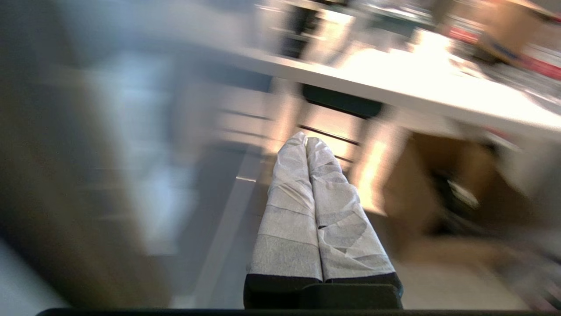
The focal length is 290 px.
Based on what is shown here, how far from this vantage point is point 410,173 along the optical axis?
1268mm

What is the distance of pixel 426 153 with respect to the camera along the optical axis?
135.6 cm
